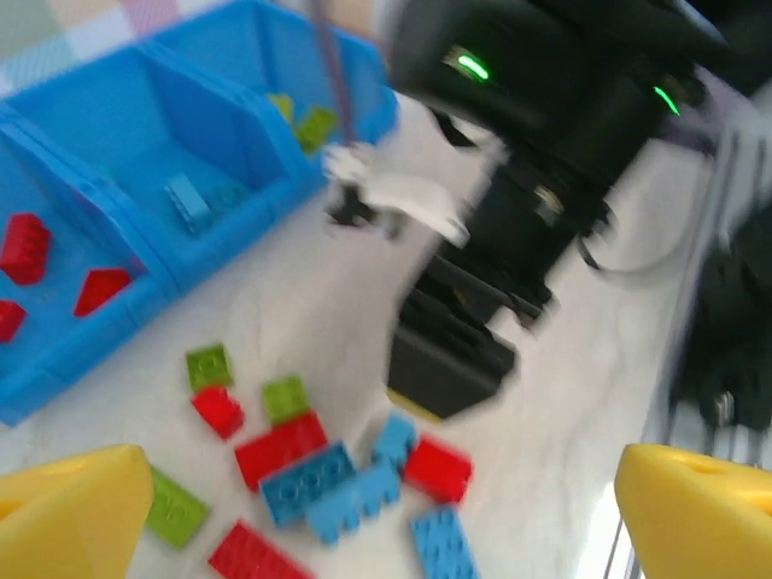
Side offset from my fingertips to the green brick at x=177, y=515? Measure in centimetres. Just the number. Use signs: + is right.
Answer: -13.6
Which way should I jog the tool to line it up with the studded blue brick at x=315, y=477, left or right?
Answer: left
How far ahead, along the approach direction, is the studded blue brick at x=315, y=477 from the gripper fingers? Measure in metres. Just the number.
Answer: 0.168
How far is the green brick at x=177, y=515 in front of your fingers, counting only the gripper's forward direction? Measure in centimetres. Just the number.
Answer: 15.1
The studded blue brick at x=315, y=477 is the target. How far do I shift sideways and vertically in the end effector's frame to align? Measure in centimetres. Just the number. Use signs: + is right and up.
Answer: -4.4, -18.5
